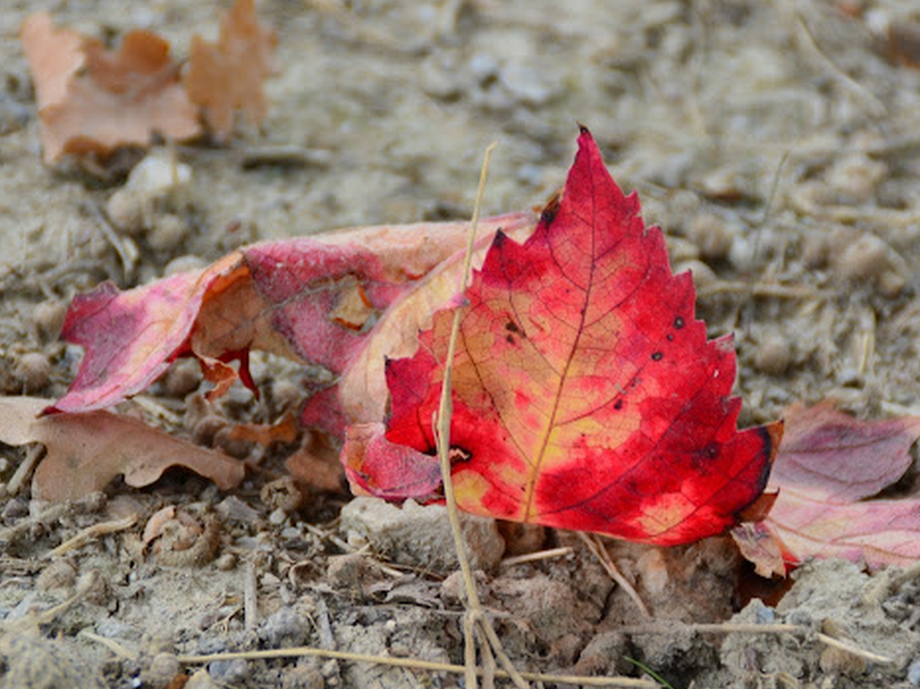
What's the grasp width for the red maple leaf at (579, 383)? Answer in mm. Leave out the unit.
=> 55
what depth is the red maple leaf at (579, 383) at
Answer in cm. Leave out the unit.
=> 27
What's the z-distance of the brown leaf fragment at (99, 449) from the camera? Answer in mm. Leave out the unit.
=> 302
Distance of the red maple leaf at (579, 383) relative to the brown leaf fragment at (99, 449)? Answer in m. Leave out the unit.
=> 0.09
